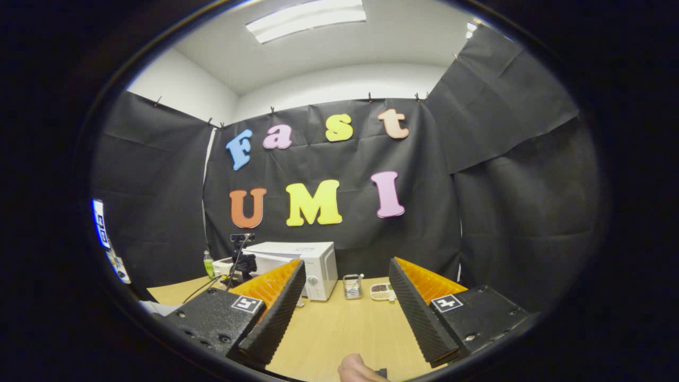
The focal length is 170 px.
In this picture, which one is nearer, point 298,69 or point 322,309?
point 322,309

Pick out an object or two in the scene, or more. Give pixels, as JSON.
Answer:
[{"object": "table", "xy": [339, 329]}]

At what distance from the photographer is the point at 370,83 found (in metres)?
1.438

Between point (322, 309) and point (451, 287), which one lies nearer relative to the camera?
point (451, 287)

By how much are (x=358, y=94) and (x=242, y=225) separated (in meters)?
1.439

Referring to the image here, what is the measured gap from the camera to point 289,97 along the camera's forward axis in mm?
1651

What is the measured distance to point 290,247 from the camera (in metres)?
0.751

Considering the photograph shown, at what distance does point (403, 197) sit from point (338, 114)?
0.801 meters

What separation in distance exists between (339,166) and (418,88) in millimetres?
1332

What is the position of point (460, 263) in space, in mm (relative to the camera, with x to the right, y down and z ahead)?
(788, 516, 816)

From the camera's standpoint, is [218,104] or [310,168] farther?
[218,104]

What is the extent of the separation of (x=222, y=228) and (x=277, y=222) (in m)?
0.479

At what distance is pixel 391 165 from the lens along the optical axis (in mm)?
1007

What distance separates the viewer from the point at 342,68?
5.249ft

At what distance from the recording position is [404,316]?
392 millimetres

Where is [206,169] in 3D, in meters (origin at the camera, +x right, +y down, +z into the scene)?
(-1.115, -0.236, 1.093)

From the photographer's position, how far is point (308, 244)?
0.819 metres

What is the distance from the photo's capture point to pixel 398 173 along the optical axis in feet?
3.224
